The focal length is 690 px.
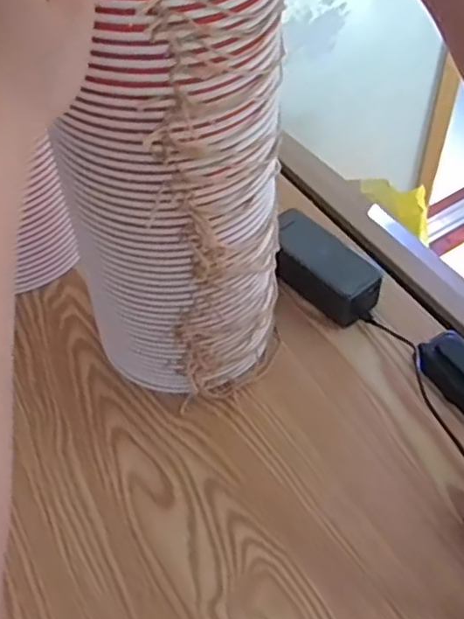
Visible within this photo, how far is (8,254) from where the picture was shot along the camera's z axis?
0.288 meters

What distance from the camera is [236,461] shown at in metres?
0.596

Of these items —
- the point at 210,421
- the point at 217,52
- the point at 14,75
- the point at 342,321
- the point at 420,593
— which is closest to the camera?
the point at 14,75

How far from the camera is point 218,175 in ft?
1.468

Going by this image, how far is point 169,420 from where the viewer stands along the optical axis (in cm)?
62.4

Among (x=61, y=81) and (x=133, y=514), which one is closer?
(x=61, y=81)

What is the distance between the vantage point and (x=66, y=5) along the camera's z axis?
0.292 meters

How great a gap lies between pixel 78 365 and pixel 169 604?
0.236 metres

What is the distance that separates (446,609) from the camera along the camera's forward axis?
0.512 metres

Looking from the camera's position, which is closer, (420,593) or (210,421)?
(420,593)

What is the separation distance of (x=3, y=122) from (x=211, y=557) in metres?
0.382

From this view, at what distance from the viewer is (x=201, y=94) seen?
0.393 m

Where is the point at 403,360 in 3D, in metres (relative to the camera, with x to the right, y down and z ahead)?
(0.164, 0.048, 0.653)

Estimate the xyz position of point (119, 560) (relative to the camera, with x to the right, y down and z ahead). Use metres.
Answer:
(-0.085, 0.192, 0.547)

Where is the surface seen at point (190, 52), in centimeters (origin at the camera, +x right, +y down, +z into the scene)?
(-2.3, -14.2, 37.6)

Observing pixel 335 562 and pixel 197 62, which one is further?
pixel 335 562

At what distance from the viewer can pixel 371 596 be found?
520mm

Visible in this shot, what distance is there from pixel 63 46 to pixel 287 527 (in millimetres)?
406

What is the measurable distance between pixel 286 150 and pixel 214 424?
1.263 feet

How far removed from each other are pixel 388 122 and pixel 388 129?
19mm

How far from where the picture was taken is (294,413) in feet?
2.047

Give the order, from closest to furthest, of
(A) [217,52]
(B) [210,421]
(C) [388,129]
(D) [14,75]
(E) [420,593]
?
(D) [14,75] → (A) [217,52] → (E) [420,593] → (B) [210,421] → (C) [388,129]

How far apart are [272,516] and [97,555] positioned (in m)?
0.138
